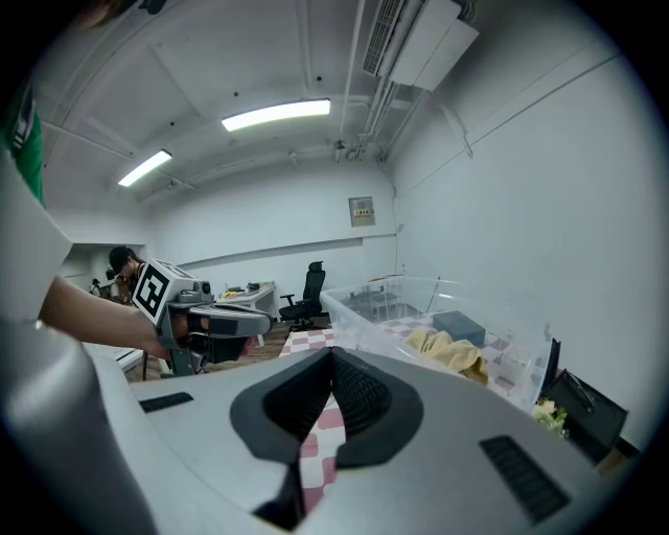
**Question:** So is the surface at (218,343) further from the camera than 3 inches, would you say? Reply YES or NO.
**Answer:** YES.

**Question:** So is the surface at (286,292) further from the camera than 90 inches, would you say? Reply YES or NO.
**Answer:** YES.

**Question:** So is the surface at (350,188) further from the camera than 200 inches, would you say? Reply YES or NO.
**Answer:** NO.

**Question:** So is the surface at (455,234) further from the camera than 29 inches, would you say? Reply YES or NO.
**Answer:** YES.

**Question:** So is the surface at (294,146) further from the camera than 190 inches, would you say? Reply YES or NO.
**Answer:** NO.

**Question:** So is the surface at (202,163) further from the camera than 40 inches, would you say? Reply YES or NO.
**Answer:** YES.

